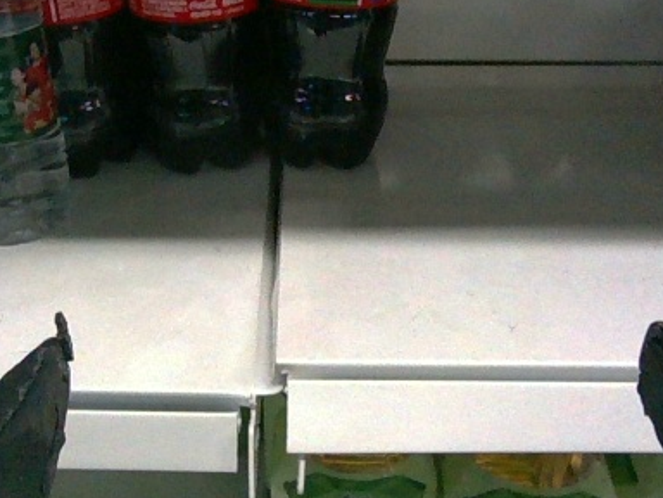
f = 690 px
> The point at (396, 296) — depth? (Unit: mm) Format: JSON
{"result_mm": 331}
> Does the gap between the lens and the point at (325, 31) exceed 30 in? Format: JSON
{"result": false}
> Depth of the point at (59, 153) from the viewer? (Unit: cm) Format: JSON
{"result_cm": 36.3}
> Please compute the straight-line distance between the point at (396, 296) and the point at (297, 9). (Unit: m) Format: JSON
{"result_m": 0.171}
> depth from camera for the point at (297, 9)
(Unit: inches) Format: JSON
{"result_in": 14.9}
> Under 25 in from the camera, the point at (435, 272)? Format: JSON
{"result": true}
